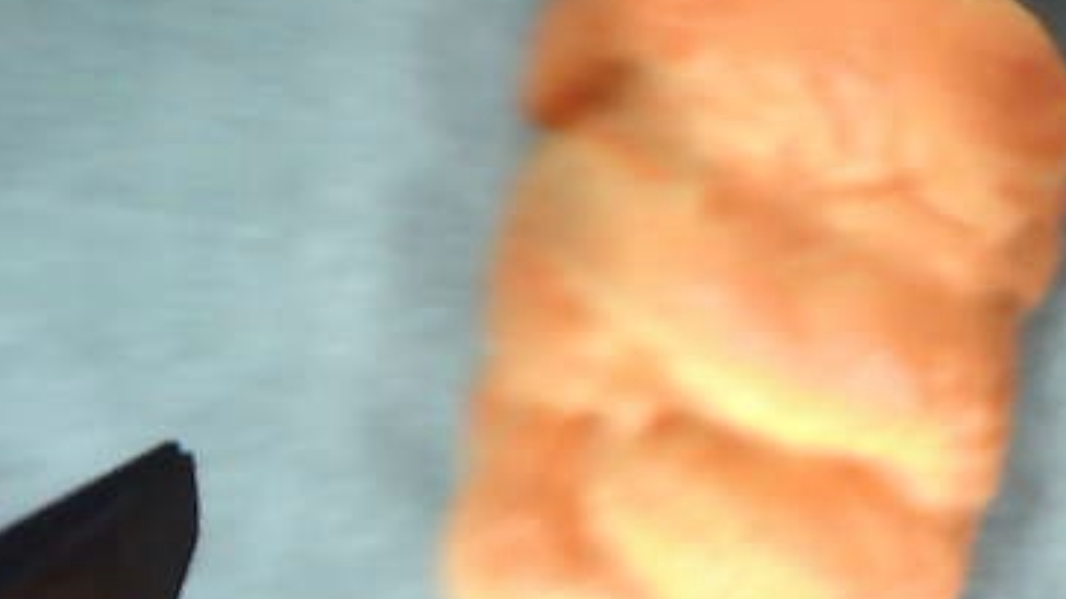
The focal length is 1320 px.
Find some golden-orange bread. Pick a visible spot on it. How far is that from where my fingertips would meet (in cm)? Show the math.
Where the fingertips would meet: pixel (692, 481), depth ≈ 12.3 cm
Golden-orange bread: pixel (779, 253), depth ≈ 12.2 cm
Forward = object depth - fingertip depth = 12.2 - 12.3 = -0.1 cm
Right of the fingertips ≈ 0.8 cm
Down from the fingertips ≈ -2.1 cm
Straight-line distance = sqrt(forward^2 + right^2 + down^2) = sqrt((-0.1)^2 + 0.8^2 + (-2.1)^2) = 2.2 cm
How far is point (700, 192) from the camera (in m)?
0.12
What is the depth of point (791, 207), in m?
0.12
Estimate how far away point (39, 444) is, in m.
0.19
